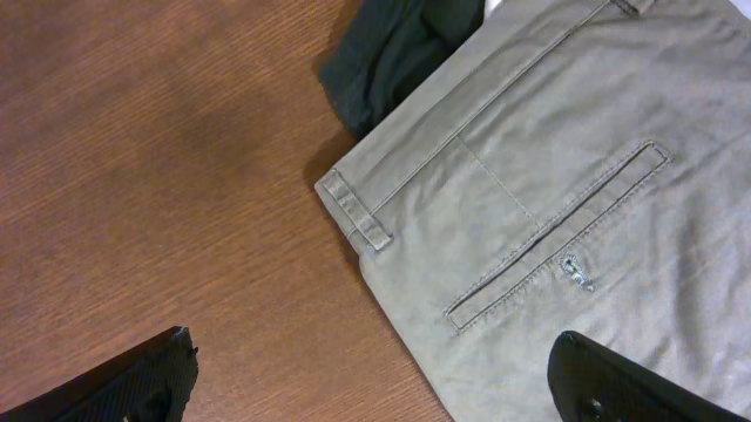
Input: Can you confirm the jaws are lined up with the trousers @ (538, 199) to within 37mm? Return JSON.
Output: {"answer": false}
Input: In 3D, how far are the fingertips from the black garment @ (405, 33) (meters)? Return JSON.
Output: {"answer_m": 0.190}
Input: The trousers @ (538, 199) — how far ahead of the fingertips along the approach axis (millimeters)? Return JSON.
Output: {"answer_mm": 115}
